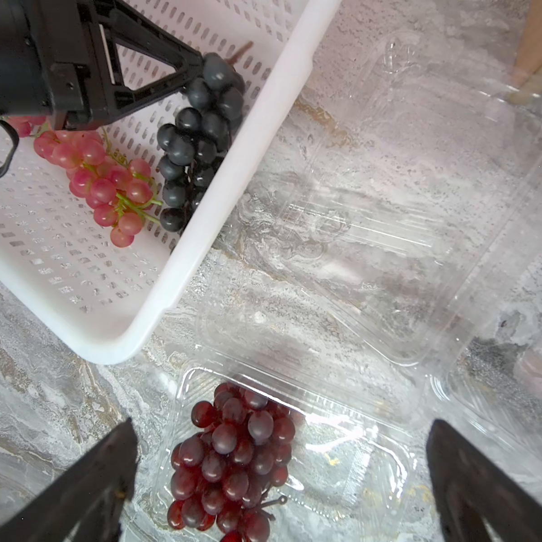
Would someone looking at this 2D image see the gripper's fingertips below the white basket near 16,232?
Yes.
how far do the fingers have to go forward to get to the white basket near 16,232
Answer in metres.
0.152 m along the approach axis.
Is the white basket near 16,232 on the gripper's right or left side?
My answer: left.
